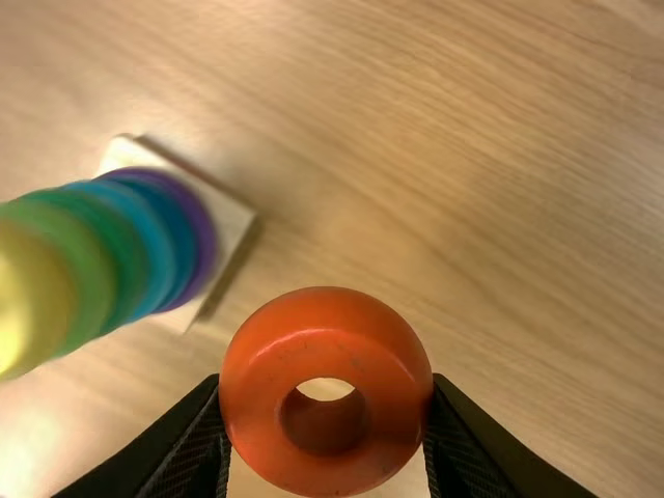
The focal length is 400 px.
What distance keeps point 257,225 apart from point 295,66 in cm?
9.2

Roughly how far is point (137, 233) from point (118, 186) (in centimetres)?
3.1

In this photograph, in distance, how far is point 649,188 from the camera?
0.233 m

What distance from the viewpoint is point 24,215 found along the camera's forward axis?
0.398ft

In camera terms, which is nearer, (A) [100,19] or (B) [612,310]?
(A) [100,19]

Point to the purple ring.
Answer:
(209, 244)

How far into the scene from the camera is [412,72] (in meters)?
0.222

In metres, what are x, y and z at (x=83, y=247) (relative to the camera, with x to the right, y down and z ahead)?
(-0.077, -0.001, 0.127)

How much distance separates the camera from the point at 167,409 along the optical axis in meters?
0.074

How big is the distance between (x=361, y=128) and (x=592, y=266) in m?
0.163

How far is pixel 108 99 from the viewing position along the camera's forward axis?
8.94 inches

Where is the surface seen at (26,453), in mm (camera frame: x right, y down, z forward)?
(-204, 139, 272)

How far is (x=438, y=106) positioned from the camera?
0.226 m

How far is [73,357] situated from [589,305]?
0.329m

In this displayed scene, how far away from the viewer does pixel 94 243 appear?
0.434 ft

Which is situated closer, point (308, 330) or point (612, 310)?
point (308, 330)

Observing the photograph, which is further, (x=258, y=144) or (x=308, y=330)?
(x=258, y=144)

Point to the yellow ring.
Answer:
(23, 301)

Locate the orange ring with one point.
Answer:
(327, 316)

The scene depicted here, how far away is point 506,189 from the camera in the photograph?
0.768 ft
